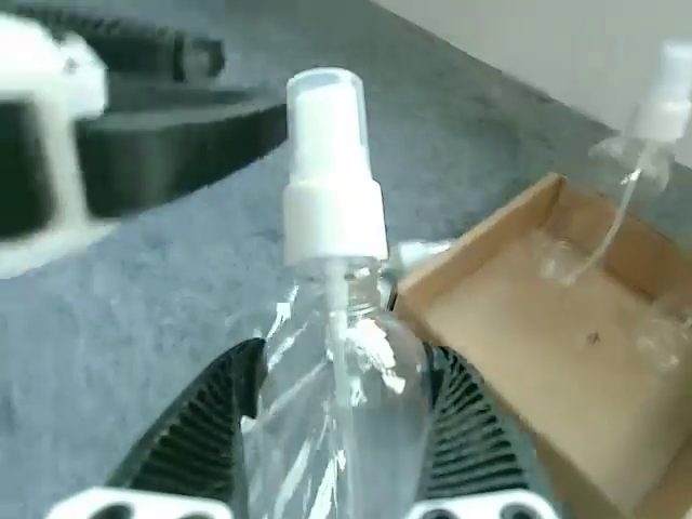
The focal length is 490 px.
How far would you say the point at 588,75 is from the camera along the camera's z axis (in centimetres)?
40.3

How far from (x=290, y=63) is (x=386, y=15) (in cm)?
13.5

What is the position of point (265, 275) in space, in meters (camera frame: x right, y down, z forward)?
(-0.055, 0.009, 0.289)

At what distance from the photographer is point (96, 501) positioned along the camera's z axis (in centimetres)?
7.1

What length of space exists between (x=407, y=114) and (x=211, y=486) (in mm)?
362

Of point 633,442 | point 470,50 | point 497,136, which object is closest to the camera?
point 633,442

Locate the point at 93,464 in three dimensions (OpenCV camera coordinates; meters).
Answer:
(-0.118, 0.091, 0.217)

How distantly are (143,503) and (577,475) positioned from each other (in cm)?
18.0

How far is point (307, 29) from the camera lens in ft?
1.54

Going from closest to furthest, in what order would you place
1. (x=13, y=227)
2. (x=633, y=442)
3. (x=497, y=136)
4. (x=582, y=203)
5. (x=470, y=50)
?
1. (x=13, y=227)
2. (x=633, y=442)
3. (x=582, y=203)
4. (x=497, y=136)
5. (x=470, y=50)

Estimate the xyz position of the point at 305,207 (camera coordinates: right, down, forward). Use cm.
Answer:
(-1.2, -1.3, 11.5)

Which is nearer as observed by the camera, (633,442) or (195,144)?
(195,144)

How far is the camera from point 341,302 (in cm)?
11.4

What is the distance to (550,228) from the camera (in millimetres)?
325

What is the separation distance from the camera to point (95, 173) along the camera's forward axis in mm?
89

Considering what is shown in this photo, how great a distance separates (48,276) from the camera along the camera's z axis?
27.5 centimetres

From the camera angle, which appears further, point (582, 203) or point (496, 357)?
point (582, 203)

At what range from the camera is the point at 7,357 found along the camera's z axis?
0.24 metres

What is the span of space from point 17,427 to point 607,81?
0.45m

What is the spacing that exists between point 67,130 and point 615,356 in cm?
28.1

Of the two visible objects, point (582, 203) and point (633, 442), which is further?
point (582, 203)

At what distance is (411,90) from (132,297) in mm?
283

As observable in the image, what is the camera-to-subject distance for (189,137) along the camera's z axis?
100mm
